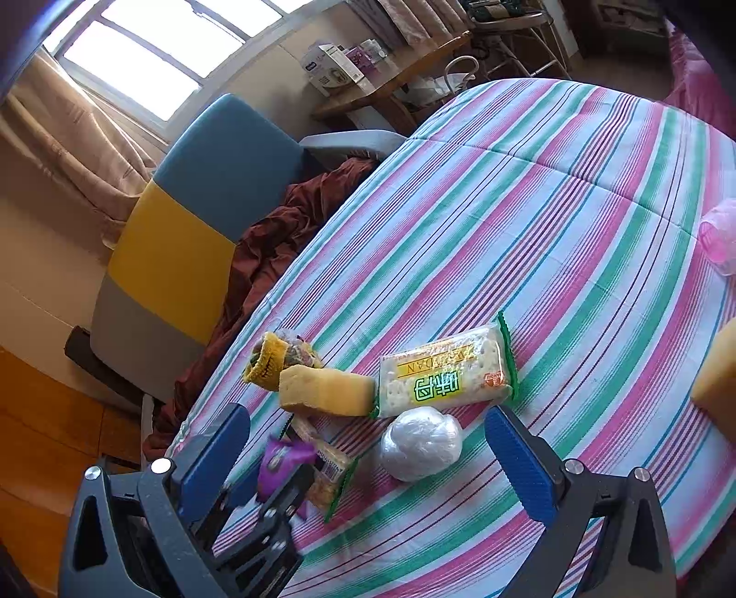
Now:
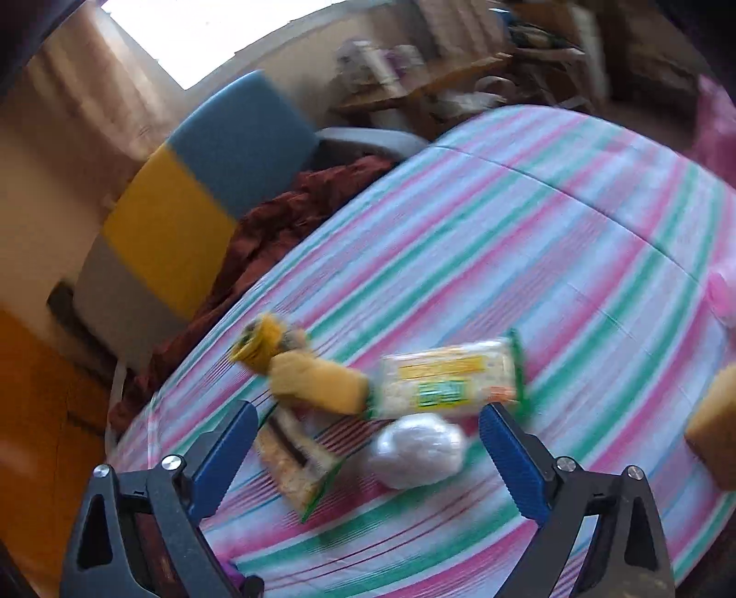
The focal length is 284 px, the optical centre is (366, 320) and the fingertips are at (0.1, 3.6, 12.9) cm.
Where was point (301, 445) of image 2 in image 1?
[318, 450]
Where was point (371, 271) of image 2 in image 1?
[364, 274]
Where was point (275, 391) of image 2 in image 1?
[285, 404]
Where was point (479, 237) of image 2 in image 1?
[461, 224]
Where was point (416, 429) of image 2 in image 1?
[413, 424]
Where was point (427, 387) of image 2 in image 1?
[423, 381]
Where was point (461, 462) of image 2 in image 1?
[460, 450]
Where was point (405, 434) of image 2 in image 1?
[404, 430]
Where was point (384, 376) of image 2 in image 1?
[386, 375]
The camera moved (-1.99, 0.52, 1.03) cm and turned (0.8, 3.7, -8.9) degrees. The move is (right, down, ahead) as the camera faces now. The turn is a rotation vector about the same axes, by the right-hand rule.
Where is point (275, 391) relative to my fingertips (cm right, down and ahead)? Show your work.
Same point in image 1: (285, 404)
Lens distortion: small
Without the rotation = (285, 404) rotated by (-0.8, -3.7, 8.9) degrees = (252, 395)
Shift in x = 252 - 275 = -23 px
Pixels from centre = 252 - 366 = -114 px
Depth = (focal length * move right - pixels from centre * move ahead) / shift = (284 * (-1.99) - (-114) * 1.03) / (-23) = (-565.16 - (-117.42)) / (-23) = -447.74 / (-23) = 19.5 cm
Right of the camera ~ -6.6 cm
Down from the camera ~ 5.2 cm
Offset = (right, down, depth) - fingertips = (-6.6, 5.2, 19.5) - (0.1, 3.6, 12.9) = (-6.7, 1.6, 6.6) cm
Is that point where the fingertips would close? no
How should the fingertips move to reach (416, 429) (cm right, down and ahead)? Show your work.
Same point in image 1: (413, 424)
Lens distortion: small
Without the rotation = (413, 424) rotated by (-0.8, -3.7, 8.9) degrees = (378, 432)
Shift in x = 378 - 416 = -38 px
Pixels from centre = 378 - 366 = 12 px
Depth = (focal length * move right - pixels from centre * move ahead) / shift = (284 * (-1.99) - 12 * 1.03) / (-38) = (-565.16 - 12.36) / (-38) = -577.52 / (-38) = 15.2 cm
Right of the camera ~ 2.9 cm
Down from the camera ~ 6.3 cm
Offset = (right, down, depth) - fingertips = (2.9, 6.3, 15.2) - (0.1, 3.6, 12.9) = (2.8, 2.7, 2.3) cm
Is that point where the fingertips would close? no
